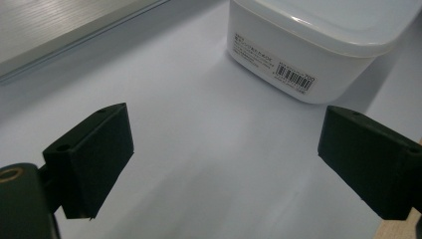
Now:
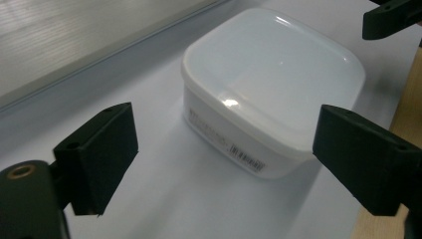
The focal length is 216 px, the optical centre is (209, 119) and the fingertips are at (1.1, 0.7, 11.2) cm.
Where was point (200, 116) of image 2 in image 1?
[246, 38]
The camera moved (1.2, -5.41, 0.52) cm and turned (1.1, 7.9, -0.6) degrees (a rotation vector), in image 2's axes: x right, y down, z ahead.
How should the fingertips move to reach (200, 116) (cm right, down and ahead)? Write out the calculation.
Match in image 1: (246, 38)
Lens distortion: small
Corrected for the turn = (246, 38) rotated by (-1.1, -7.9, 0.6) degrees = (217, 44)
Shift in y = 44 - 116 = -72 px
Pixels from centre = 44 - 119 = -75 px
Depth = (focal length * move down - pixels from centre * move ahead) / shift = (216 * (-5.41) - (-75) * 0.52) / (-72) = (-1168.56 - (-39)) / (-72) = -1129.56 / (-72) = 15.7 cm
Right of the camera = (x - centre x) * depth / focal length = (200 - 209) * 15.7 / 216 = -0.7 cm
Down from the camera = (y - centre y) * depth / focal length = (116 - 119) * 15.7 / 216 = -0.2 cm
Offset = (right, down, depth) - fingertips = (-0.7, -0.2, 15.7) - (1.1, 0.7, 11.2) = (-1.8, -0.9, 4.5) cm
Between the fingers? no
